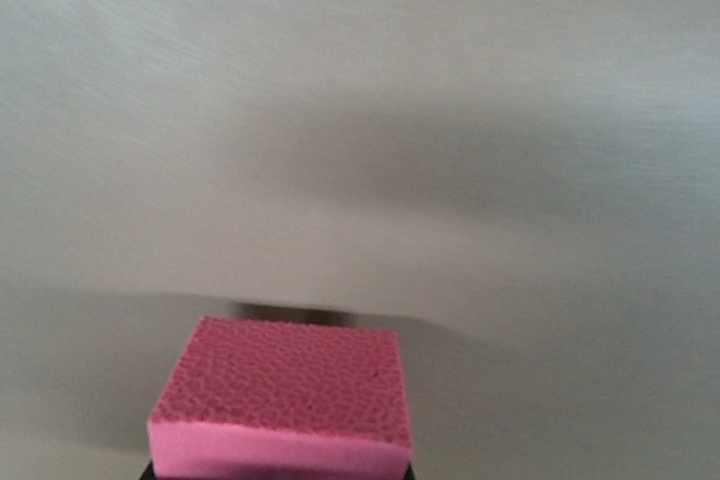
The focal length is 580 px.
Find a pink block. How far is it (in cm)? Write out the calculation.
Location: (279, 434)
Opposite edges: (156, 469), (405, 469)
Size in pixels = 405 - 156 = 249 px
Actual size ≈ 5.5 cm
Depth = focal length · actual size / size in pixels = 580 · 5.5 / 249 = 12.8 cm
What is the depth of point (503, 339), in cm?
20.2
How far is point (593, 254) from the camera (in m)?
0.193
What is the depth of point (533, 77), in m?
0.178
